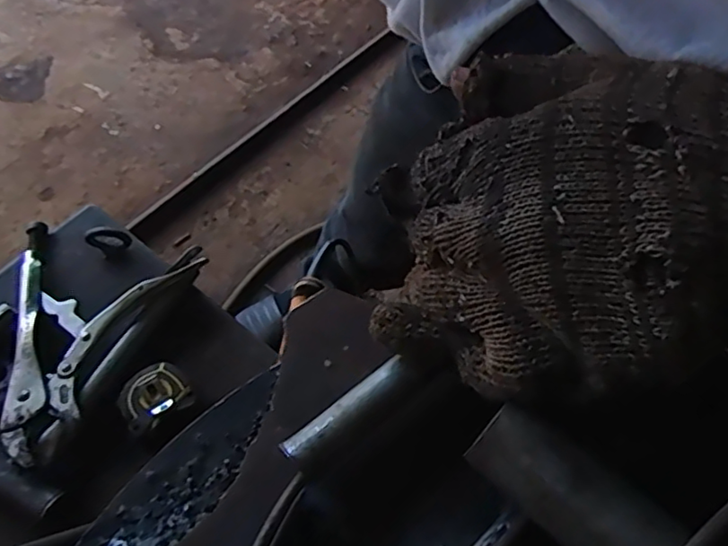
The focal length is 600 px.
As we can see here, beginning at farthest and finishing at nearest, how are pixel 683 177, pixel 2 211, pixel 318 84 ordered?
pixel 318 84 > pixel 2 211 > pixel 683 177

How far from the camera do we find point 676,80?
18.4 centimetres

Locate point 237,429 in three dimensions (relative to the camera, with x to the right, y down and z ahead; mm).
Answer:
(-53, 66, 257)

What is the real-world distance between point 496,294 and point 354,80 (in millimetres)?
1322

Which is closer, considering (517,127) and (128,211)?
(517,127)

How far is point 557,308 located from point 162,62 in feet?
4.90

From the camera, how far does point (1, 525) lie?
1.569 feet

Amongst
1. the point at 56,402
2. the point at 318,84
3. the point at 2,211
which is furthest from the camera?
the point at 318,84

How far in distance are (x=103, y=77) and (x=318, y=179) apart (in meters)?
0.62

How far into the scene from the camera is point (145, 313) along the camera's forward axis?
0.56 meters

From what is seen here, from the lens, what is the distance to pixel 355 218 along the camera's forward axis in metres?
0.66

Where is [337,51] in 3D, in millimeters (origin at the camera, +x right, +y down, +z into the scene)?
(-64, -559, 1519)

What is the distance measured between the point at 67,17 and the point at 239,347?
4.808 feet

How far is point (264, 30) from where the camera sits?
1.55 m

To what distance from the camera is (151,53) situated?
149.9 centimetres

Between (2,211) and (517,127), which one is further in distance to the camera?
(2,211)

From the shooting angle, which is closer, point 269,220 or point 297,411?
point 297,411

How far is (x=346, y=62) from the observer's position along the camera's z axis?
58.12 inches

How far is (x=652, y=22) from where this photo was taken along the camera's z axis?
208 mm

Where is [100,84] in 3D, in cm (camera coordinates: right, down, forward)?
(-62.7, -45.1, 148.3)

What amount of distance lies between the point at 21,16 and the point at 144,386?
5.194ft

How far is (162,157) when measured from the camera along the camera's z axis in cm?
132.9

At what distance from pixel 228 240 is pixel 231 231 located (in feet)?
0.07
